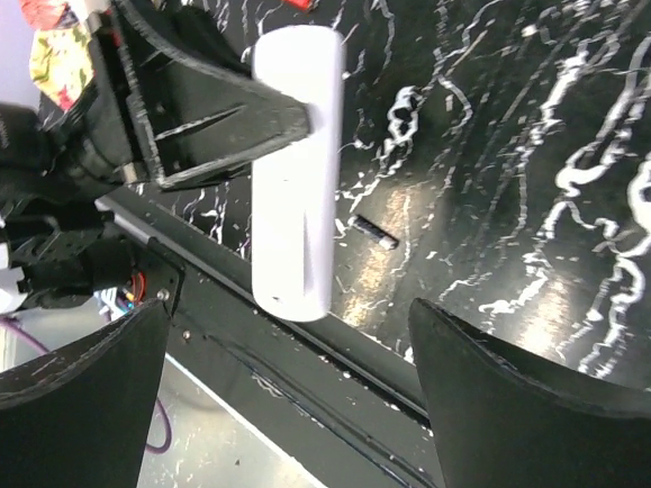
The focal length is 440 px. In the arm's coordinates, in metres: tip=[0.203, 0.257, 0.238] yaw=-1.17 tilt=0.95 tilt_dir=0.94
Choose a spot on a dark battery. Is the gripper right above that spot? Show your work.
Dark battery: at (362, 225)
Going straight down, the gripper lands at: (466, 254)
Gap right in the image ≈ -0.082 m
Gap up in the image ≈ 0.021 m
Image right, in the arm's axes = (cos(yaw), sin(yaw)) = (cos(-1.17), sin(-1.17)) = (0.390, -0.921)
Image up, in the arm's axes = (-sin(yaw), cos(yaw)) = (0.921, 0.390)
Move = gap right × image right + gap up × image up = -0.082 × (0.390, -0.921) + 0.021 × (0.921, 0.390) = (-0.013, 0.084) m
New position = tip + move = (0.203, 0.257) + (-0.013, 0.084) = (0.190, 0.341) m
Distance to move = √((-0.013)² + 0.084²) = 0.085 m
Lined up (within 0.02 m)? 0.085 ≥ 0.02, so no
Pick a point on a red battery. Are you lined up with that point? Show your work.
Red battery: at (305, 0)
Going straight down, the gripper lands at: (466, 254)
Gap right in the image ≈ -0.131 m
Gap up in the image ≈ 0.209 m
Image right, in the arm's axes = (cos(yaw), sin(yaw)) = (cos(-1.17), sin(-1.17)) = (0.390, -0.921)
Image up, in the arm's axes = (-sin(yaw), cos(yaw)) = (0.921, 0.390)
Move = gap right × image right + gap up × image up = -0.131 × (0.390, -0.921) + 0.209 × (0.921, 0.390) = (0.141, 0.202) m
New position = tip + move = (0.203, 0.257) + (0.141, 0.202) = (0.344, 0.459) m
Distance to move = √(0.141² + 0.202²) = 0.246 m
Lined up (within 0.02 m)? 0.246 ≥ 0.02, so no
